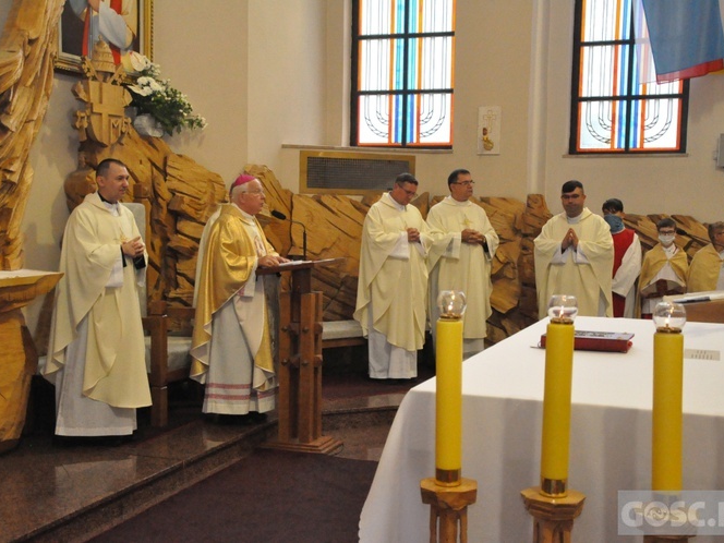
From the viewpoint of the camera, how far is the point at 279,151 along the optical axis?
9.17m

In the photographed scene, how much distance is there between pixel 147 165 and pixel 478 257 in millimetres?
3232

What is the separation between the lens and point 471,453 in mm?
1819

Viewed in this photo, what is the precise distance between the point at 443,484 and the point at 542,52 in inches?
362

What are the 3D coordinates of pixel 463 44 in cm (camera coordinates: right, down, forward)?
(116, -259, 979)

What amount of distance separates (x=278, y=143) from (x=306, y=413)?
430cm

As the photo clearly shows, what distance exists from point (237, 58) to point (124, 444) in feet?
14.7

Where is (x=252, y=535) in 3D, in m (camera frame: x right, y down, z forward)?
(-0.52, 1.26, 4.09)

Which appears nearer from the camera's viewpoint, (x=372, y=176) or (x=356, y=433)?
(x=356, y=433)

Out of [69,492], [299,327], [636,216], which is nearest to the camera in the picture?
[69,492]

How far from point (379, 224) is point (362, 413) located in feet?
6.60

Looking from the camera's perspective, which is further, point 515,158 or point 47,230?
point 515,158

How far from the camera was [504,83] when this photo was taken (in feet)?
31.6

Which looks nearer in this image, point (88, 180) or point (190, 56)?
point (88, 180)

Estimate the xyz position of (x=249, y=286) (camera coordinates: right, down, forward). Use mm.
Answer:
(-747, 98, 5681)

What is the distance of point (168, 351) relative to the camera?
19.9 ft

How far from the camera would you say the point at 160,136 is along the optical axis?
24.0 feet

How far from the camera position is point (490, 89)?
9685mm

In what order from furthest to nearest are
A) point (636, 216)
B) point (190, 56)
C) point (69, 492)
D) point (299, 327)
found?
point (636, 216), point (190, 56), point (299, 327), point (69, 492)

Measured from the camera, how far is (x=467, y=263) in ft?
27.1

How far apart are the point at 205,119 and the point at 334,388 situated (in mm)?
2813

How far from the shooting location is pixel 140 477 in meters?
4.53

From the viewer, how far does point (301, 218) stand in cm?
904
